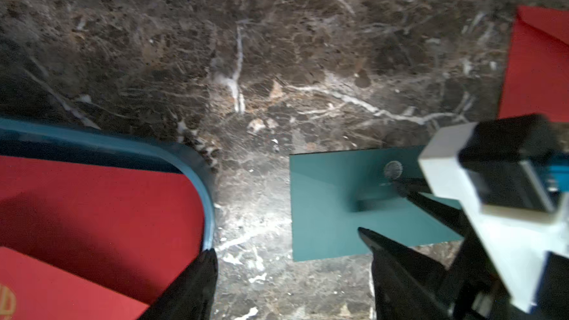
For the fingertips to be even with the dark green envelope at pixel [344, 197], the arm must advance 11.4 cm.
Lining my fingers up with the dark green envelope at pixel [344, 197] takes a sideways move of 5.9 cm right.
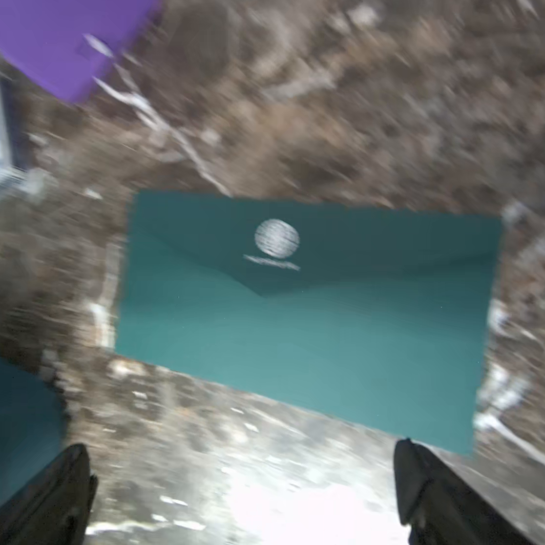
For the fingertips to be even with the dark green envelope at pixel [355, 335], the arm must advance 8.5 cm.
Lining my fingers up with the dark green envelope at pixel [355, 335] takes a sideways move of 6.2 cm right.
